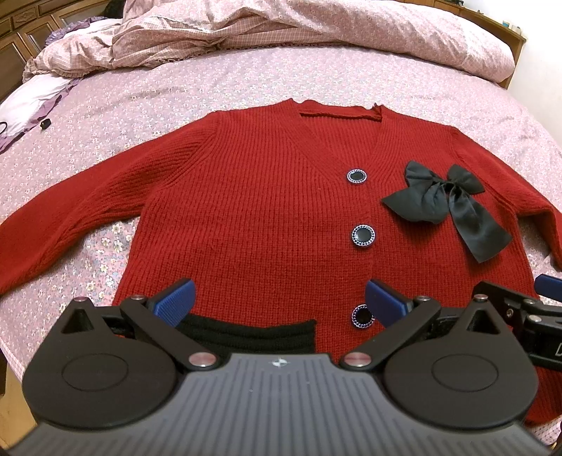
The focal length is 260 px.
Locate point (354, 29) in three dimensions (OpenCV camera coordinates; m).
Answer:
(0.206, -0.532, 0.565)

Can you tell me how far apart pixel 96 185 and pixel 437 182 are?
39.5 centimetres

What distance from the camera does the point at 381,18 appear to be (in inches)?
20.94

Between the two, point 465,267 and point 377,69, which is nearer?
point 465,267

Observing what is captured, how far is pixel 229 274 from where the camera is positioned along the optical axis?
21.1cm

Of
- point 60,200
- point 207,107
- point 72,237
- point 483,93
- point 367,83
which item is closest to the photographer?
point 72,237

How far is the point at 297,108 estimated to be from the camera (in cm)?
36.1

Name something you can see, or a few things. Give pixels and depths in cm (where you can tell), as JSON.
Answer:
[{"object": "small red knit cardigan", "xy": [253, 218], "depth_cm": 23.9}, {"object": "black satin bow", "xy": [446, 207], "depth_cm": 24.5}, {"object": "pink floral bedsheet", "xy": [175, 94], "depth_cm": 42.7}, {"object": "black hem band", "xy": [253, 333]}, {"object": "rumpled pink duvet", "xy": [316, 31], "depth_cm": 57.4}]

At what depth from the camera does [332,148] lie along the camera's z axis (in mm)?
306

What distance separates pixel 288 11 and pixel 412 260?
0.672 meters

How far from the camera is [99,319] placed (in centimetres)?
6.7

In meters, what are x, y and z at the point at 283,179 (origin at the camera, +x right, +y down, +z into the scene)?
(0.003, -0.043, 0.268)

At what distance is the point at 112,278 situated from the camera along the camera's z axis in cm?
19.0

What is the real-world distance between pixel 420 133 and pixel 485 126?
0.760ft

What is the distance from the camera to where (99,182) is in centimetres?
25.0

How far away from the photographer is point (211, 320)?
0.611ft

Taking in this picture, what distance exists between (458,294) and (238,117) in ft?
1.115

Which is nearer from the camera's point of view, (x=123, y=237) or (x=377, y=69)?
(x=123, y=237)
